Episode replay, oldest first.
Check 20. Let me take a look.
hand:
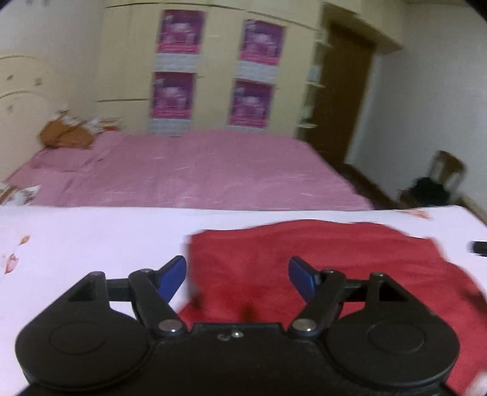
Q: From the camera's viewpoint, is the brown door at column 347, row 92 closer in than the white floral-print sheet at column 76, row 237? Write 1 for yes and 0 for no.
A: 0
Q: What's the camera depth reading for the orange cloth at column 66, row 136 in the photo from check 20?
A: About 104.0 cm.
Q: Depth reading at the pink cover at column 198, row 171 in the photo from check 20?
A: I'd say 106.7 cm.
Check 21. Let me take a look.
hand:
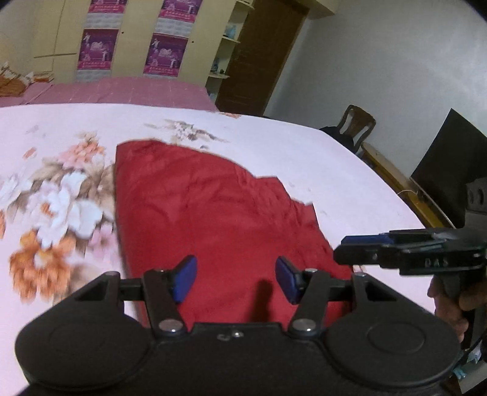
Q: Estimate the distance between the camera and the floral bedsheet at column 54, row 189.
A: 24.5 cm.
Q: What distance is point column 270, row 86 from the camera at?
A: About 303.3 cm.
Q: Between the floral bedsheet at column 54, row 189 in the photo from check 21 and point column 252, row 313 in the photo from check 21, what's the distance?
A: Roughly 30.9 cm.
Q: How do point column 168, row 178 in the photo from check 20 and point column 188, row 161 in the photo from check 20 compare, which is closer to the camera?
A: Point column 168, row 178 in the photo from check 20 is in front.
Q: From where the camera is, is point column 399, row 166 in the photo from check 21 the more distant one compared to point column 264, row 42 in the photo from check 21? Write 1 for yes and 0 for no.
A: 0
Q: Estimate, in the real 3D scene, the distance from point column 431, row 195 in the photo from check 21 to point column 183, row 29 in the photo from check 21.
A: They're about 264.8 cm apart.
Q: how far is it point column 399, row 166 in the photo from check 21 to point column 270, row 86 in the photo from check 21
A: It's about 223.8 cm.
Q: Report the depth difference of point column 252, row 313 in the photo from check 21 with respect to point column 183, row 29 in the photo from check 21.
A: Close to -156.0 cm.
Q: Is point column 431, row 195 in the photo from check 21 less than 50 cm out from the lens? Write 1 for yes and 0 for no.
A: 0
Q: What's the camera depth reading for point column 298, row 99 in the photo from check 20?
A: Looks like 203.2 cm.
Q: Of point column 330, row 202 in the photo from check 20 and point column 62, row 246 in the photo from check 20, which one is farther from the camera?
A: Point column 330, row 202 in the photo from check 20, I'd say.
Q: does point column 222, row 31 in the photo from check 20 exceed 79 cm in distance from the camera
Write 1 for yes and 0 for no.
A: 1
